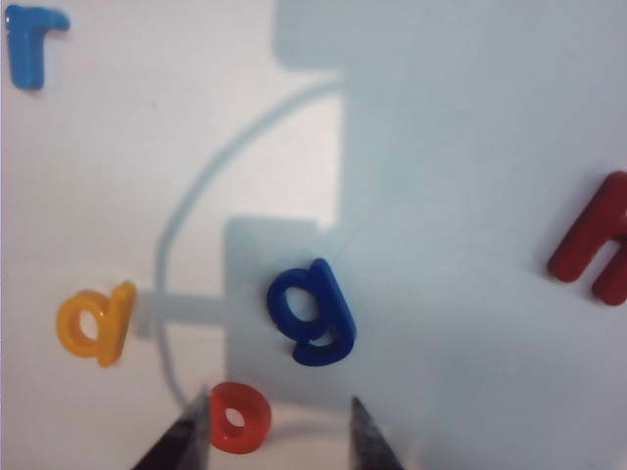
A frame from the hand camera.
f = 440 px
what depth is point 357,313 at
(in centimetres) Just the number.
14.2
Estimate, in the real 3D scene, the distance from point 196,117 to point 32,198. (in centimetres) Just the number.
6.5
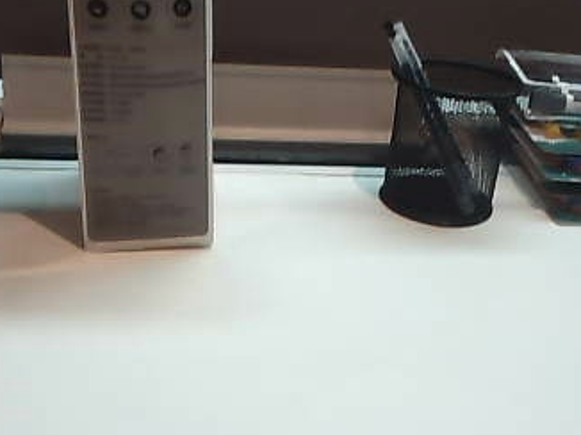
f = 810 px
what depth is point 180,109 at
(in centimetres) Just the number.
46.7
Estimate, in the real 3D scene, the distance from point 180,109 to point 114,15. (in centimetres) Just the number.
6.6
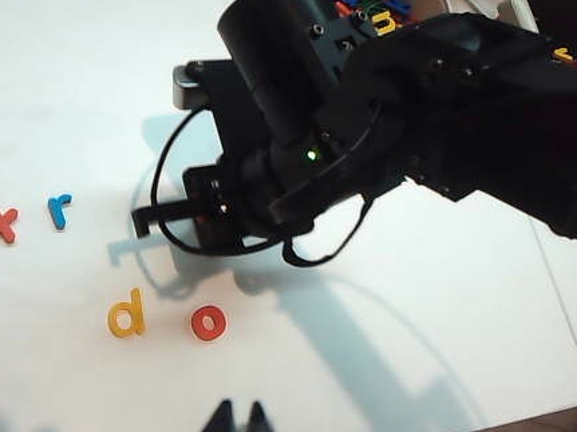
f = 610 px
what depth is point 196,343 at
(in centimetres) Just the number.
44.3
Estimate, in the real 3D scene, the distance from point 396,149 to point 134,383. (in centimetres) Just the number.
26.8
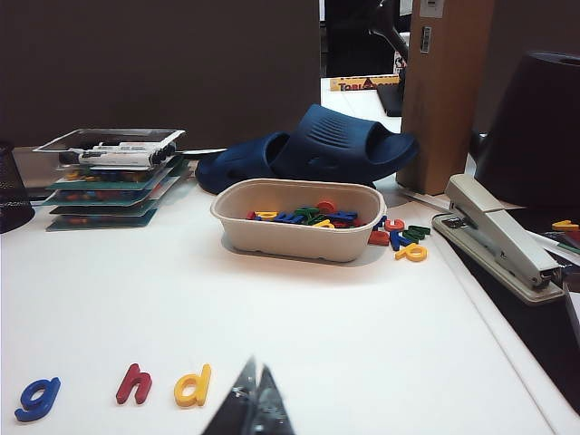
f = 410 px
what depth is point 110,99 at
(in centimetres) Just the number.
66.5
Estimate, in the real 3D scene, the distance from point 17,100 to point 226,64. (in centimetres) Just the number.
33.7
